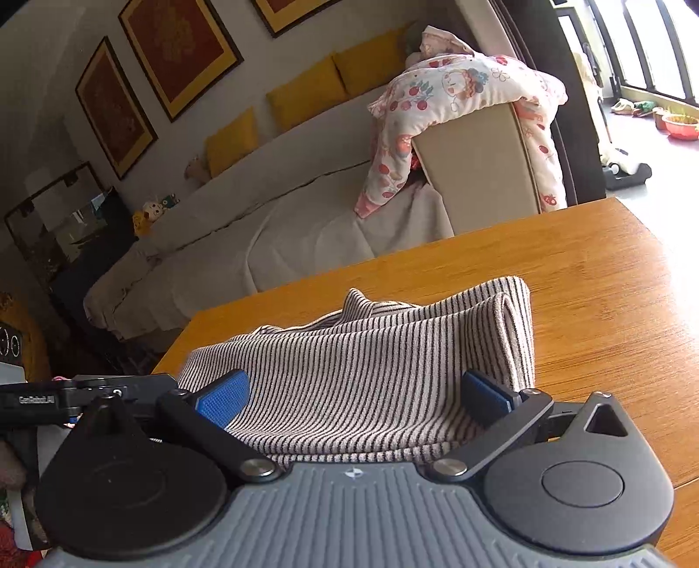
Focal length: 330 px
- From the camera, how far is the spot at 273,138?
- ~156.7 cm
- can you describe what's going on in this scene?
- a black gripper with blue pads is right by a folded striped cloth on a wooden table. behind it there's a living room with a long couch, yellow cushions and framed pictures on the wall. bright light comes in through a railing or barred opening on the right.
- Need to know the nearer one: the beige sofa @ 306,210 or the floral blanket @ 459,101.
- The floral blanket
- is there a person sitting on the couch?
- no, nobody is sitting on it.
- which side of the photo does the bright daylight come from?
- the right side
